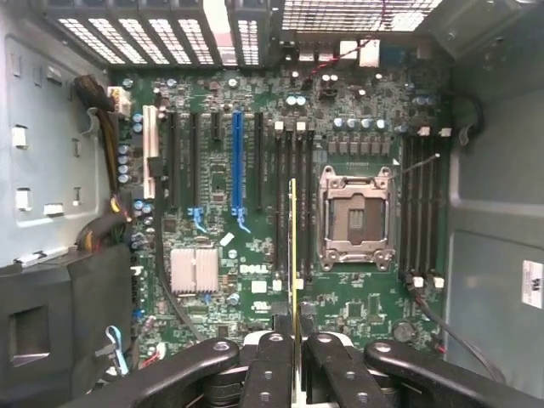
The camera depth at the square silver processor socket at column 354, row 219 is 0.33 m.
The camera sees pixel column 108, row 393 at a depth of 0.08 m.
Between pixel column 192, row 291 and pixel column 32, row 324, the one more in the foreground is pixel column 32, row 324.
Pixel column 314, row 264 lies at a distance from pixel column 59, row 341 of about 0.22 m.
The depth of pixel column 473, row 359 is 0.30 m.
